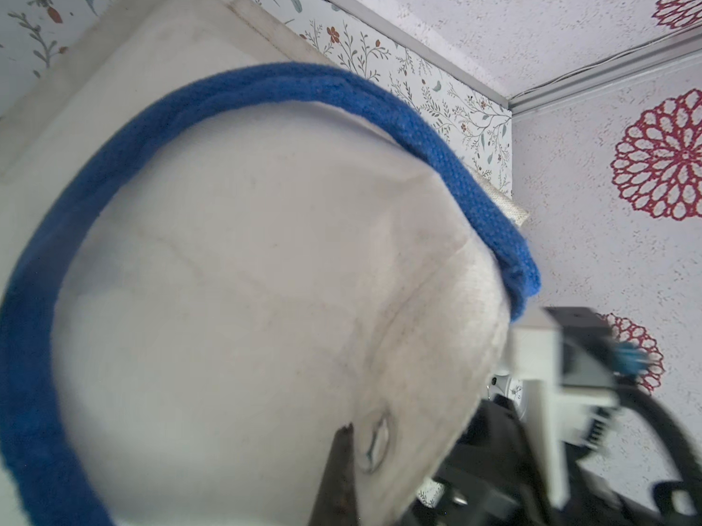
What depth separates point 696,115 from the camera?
51.4 cm

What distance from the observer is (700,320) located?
1.685ft

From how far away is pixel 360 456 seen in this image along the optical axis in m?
0.08

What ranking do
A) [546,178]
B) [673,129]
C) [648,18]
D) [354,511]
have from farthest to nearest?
[546,178] → [673,129] → [648,18] → [354,511]

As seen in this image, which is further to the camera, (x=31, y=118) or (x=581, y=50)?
(x=581, y=50)

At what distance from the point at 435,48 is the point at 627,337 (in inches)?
24.79

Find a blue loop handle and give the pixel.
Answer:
[31, 278]

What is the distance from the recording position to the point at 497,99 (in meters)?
0.64

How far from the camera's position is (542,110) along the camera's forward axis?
69.3cm

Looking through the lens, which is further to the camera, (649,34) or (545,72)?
(545,72)

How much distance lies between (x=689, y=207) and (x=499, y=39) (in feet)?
1.41

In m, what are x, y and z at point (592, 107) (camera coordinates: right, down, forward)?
(0.504, -0.303, 0.636)

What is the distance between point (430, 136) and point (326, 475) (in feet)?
0.38

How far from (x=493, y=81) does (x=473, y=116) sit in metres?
0.13

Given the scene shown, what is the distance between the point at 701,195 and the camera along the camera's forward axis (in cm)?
51.1

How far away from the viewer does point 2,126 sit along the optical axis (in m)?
0.23

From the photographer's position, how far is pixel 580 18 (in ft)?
1.59

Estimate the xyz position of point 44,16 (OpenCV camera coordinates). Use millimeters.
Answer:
(-224, -171, 242)
